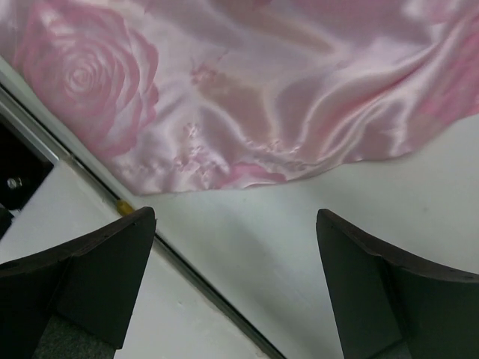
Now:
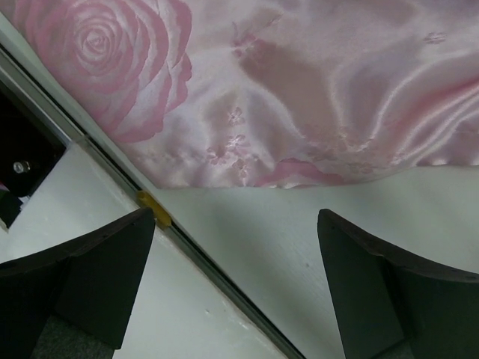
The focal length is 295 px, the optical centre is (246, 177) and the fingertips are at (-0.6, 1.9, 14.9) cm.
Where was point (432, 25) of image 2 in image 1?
[339, 55]
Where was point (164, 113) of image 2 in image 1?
[137, 131]
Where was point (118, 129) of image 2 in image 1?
[100, 145]
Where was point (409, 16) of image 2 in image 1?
[321, 49]
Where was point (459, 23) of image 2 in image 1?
[359, 53]
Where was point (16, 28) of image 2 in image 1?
[15, 69]
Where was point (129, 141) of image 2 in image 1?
[109, 156]
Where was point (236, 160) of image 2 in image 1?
[199, 167]
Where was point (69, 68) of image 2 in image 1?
[59, 98]
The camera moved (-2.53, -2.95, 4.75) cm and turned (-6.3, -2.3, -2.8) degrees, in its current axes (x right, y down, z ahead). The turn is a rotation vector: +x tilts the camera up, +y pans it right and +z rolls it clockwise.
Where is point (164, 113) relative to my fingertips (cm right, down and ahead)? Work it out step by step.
Match in image 1: (137, 131)
Lens distortion: small
Without the rotation = (137, 131) rotated by (6.3, 2.3, 2.8) degrees = (151, 93)
Shift in y = 93 - 113 = -20 px
Pixels from centre = 93 - 177 = -84 px
Depth = (focal length * move down - pixels from centre * move ahead) / shift = (295 * (-2.95) - (-84) * 4.75) / (-20) = (-870.25 - (-399)) / (-20) = -471.25 / (-20) = 23.6 cm
Right of the camera = (x - centre x) * depth / focal length = (164 - 246) * 23.6 / 295 = -6.6 cm
Down from the camera = (y - centre y) * depth / focal length = (113 - 177) * 23.6 / 295 = -5.1 cm
From the fingertips = (right, down, depth) - fingertips = (-6.6, -5.1, 23.6) - (-0.6, 1.9, 14.9) = (-6.0, -7.0, 8.7) cm
Between the fingers? no
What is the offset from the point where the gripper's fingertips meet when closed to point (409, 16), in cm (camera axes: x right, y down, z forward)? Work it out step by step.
Match in image 1: (321, 49)
Lens distortion: small
Without the rotation = (321, 49) rotated by (6.3, 2.3, 2.8) degrees = (346, 11)
Shift in x = 346 - 409 = -63 px
Pixels from centre = 346 - 246 = 100 px
Depth = (focal length * move right - pixels from centre * move ahead) / shift = (295 * (-2.53) - 100 * 4.75) / (-63) = (-746.35 - 475) / (-63) = -1221.35 / (-63) = 19.4 cm
Right of the camera ~ 10.9 cm
Down from the camera ~ -10.7 cm
From the fingertips = (right, down, depth) - fingertips = (10.9, -10.7, 19.4) - (-0.6, 1.9, 14.9) = (11.5, -12.6, 4.5) cm
Between the fingers? no
